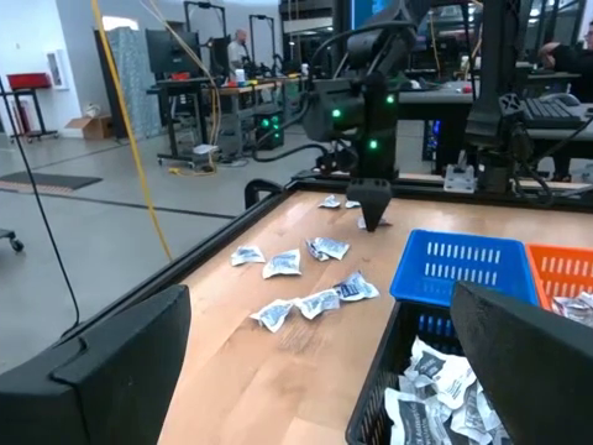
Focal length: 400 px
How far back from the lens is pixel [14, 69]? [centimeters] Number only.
430.8
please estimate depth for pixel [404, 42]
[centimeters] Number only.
50.1
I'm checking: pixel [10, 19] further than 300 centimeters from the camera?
Yep.
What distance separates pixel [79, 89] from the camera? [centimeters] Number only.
439.0
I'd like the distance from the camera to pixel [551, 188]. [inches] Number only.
27.6
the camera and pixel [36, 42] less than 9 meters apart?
Yep.
